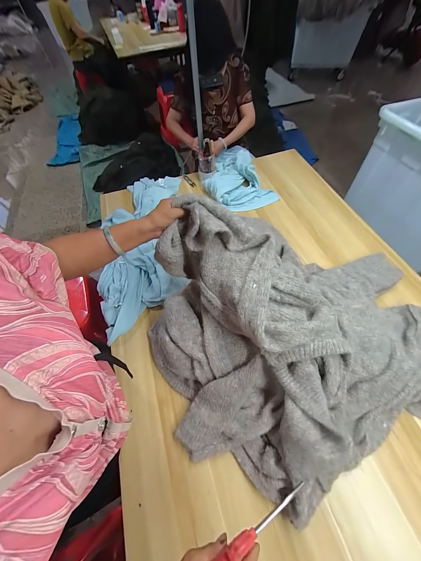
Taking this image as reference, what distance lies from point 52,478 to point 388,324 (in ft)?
2.265

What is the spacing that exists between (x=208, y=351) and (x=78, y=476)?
0.283m

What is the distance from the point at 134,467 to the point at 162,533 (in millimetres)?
127

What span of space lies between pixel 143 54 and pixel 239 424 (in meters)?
2.556

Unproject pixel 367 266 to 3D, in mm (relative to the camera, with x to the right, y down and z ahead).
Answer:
(508, -44, 677)

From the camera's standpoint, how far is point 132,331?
2.086 feet

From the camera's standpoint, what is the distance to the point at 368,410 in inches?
19.13

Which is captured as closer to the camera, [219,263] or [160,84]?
[219,263]

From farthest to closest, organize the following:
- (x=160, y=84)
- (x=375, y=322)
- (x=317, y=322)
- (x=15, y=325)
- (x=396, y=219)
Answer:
(x=160, y=84) → (x=396, y=219) → (x=375, y=322) → (x=317, y=322) → (x=15, y=325)

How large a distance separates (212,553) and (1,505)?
0.947ft

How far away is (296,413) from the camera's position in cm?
41.0

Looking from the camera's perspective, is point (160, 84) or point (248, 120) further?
point (160, 84)

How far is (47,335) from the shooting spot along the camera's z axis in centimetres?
24.4

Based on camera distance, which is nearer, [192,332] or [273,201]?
[192,332]

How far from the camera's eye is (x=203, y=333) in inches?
19.89

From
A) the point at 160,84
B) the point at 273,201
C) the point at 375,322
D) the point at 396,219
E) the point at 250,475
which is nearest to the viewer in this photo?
the point at 250,475

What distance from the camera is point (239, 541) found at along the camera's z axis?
0.280m

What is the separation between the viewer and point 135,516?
0.436 meters

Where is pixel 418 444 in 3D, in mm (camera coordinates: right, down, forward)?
(475, 375, 479)

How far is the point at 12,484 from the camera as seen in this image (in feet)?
0.574

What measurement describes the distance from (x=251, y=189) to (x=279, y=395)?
0.789 meters

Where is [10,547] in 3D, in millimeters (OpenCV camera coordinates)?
(-165, 220, 172)

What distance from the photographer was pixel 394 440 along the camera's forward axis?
492 millimetres
